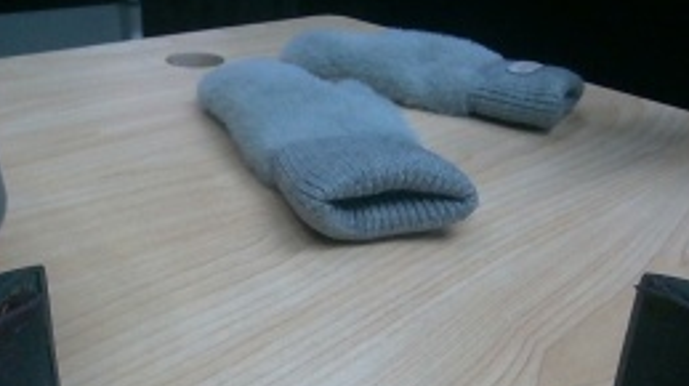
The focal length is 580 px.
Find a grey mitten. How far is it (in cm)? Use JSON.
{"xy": [437, 73], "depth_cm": 40.7}
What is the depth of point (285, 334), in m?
0.208
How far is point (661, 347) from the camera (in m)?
0.082
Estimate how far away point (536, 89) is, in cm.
37.3
